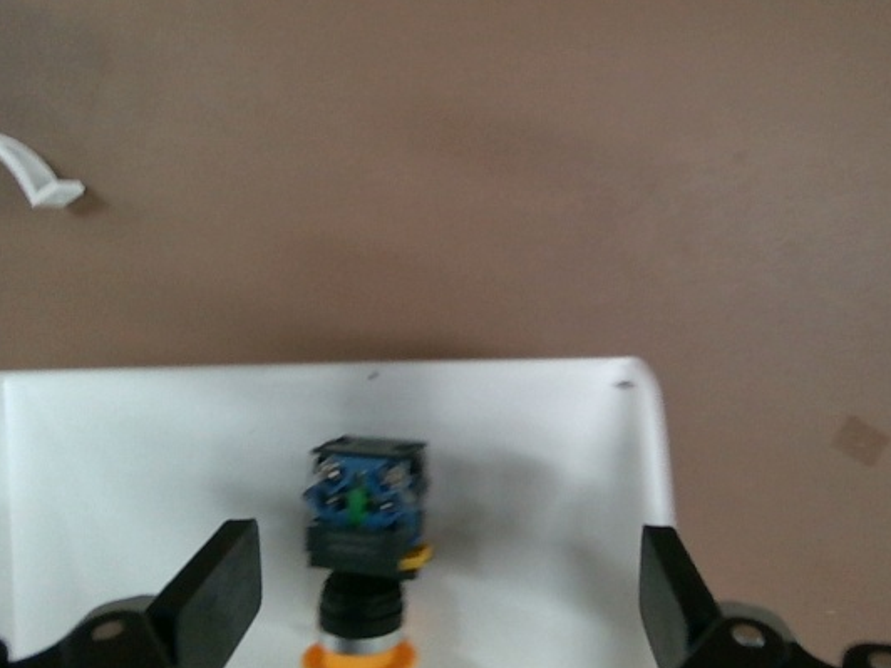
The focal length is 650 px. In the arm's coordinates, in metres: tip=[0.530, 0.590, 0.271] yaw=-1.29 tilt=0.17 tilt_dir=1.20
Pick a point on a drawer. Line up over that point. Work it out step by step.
Drawer: at (528, 451)
Spot straight below the gripper: (495, 458)
Offset right in the image ≈ 0.012 m
Offset up in the image ≈ 0.003 m
Image right, in the arm's axes = (cos(yaw), sin(yaw)) = (cos(-1.29), sin(-1.29)) = (0.277, -0.961)
Image up, in the arm's axes = (-sin(yaw), cos(yaw)) = (0.961, 0.277)
Move = offset right × image right + offset up × image up = 0.012 × (0.277, -0.961) + 0.003 × (0.961, 0.277) = (0.006, -0.011) m
Target = tip + move = (0.530, 0.590) + (0.006, -0.011) = (0.536, 0.579) m
Length of the move = √(0.006² + (-0.011)²) = 0.013 m
Lined up already (within 0.02 m)? 0.013 < 0.02, so yes
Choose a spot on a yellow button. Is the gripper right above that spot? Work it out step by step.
Yellow button: at (362, 568)
Spot straight below the gripper: (495, 458)
Offset right in the image ≈ -0.044 m
Offset up in the image ≈ -0.033 m
Image right, in the arm's axes = (cos(yaw), sin(yaw)) = (cos(-1.29), sin(-1.29)) = (0.277, -0.961)
Image up, in the arm's axes = (-sin(yaw), cos(yaw)) = (0.961, 0.277)
Move = offset right × image right + offset up × image up = -0.044 × (0.277, -0.961) + (-0.033) × (0.961, 0.277) = (-0.044, 0.033) m
Target = tip + move = (0.530, 0.590) + (-0.044, 0.033) = (0.486, 0.623) m
Length of the move = √((-0.044)² + 0.033²) = 0.055 m
Lined up (within 0.02 m)? 0.055 ≥ 0.02, so no
